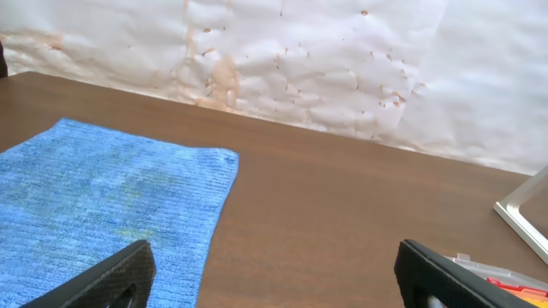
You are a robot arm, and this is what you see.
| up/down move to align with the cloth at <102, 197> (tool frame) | down by 0.12 meters |
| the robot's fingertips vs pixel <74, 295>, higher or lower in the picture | higher |
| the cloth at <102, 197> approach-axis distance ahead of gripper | 0.19 meters |
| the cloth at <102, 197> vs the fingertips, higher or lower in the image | higher |
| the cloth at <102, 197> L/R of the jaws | left |
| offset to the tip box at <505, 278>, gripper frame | right by 0.28 meters; down by 0.21 meters; forward by 0.18 meters |
